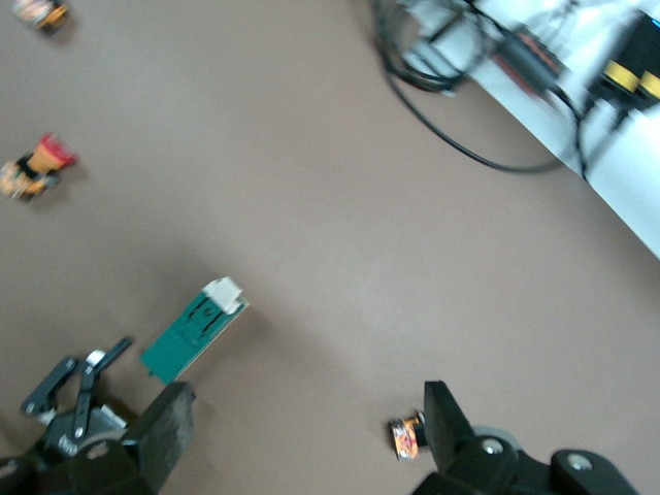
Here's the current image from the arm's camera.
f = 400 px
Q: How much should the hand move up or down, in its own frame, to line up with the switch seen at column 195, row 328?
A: You'd move 5.4 cm down.
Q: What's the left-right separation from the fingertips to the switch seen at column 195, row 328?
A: Best guess: 13.3 cm left.
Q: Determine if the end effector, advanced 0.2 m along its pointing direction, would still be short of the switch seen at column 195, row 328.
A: yes
